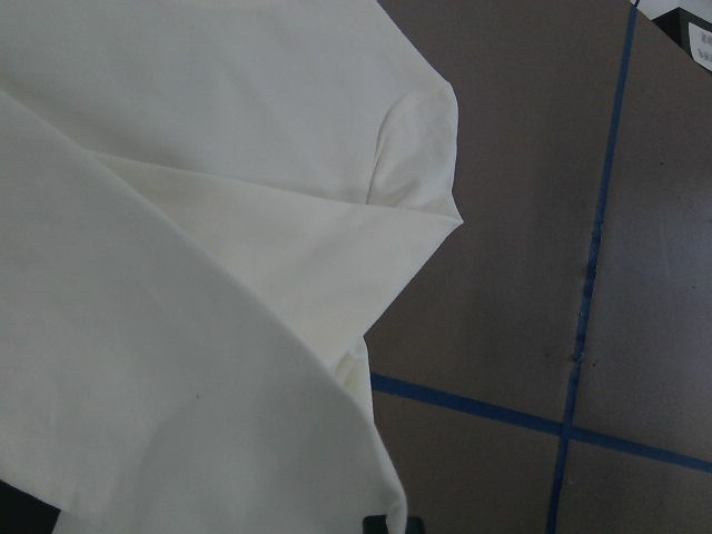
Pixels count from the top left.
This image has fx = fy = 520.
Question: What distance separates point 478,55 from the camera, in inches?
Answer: It's 14.9 inches away.

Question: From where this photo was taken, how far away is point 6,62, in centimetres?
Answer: Around 23.0 centimetres.

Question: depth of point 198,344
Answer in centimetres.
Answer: Looks like 21.5 centimetres.

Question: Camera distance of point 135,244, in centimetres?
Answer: Close to 21.3 centimetres.

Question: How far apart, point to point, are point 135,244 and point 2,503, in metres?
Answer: They're about 0.116 metres apart.

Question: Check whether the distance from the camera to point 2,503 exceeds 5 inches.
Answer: Yes.

